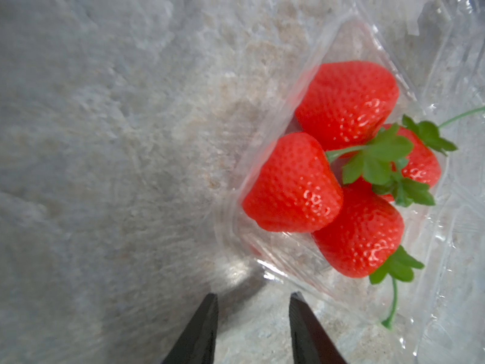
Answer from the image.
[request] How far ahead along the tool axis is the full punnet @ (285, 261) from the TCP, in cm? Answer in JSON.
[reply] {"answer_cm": 1.9}
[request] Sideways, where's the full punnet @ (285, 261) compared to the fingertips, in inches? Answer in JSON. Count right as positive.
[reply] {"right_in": 0.7}
